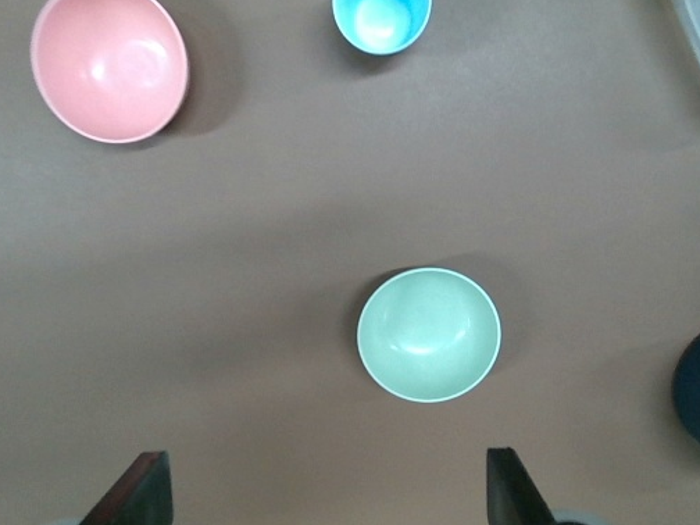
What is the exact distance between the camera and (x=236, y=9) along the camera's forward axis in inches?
19.49

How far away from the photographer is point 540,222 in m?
0.53

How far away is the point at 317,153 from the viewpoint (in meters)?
0.52

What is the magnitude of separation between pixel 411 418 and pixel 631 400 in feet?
0.77

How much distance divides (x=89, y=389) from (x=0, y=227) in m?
0.20

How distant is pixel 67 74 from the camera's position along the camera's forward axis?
486 millimetres

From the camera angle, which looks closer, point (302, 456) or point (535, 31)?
point (535, 31)

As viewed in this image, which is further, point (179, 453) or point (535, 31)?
point (179, 453)

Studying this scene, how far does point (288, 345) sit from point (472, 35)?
0.36 m

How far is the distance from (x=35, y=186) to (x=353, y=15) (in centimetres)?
35.8

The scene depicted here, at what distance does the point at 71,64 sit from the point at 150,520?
18.54 inches

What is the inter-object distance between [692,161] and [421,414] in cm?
37.1

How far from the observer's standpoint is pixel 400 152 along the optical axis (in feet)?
1.70

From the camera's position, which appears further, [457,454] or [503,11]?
[457,454]

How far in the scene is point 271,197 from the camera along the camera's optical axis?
53.6 cm

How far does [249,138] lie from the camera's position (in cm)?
52.3

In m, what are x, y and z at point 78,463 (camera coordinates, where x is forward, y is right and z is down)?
(0.622, -0.312, 0.231)

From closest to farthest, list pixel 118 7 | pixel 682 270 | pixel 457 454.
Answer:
pixel 118 7, pixel 682 270, pixel 457 454

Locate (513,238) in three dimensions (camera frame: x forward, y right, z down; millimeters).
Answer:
(531, 163, -24)

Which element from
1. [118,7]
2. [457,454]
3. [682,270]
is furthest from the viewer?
[457,454]

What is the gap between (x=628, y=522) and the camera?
1.968 feet

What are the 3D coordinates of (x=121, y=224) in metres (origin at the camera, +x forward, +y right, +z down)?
(0.551, -0.232, -0.039)

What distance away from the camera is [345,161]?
523 millimetres
